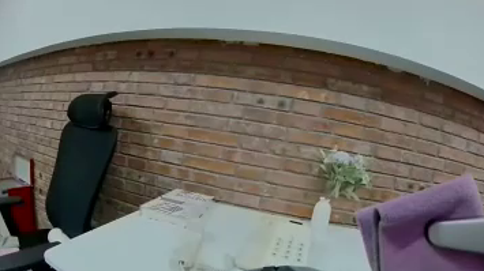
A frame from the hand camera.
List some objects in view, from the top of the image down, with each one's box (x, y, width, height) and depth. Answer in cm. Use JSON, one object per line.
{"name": "white calendar", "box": [140, 189, 74, 36], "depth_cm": 64.3}
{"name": "white flower vase", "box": [311, 196, 20, 48], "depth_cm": 71.5}

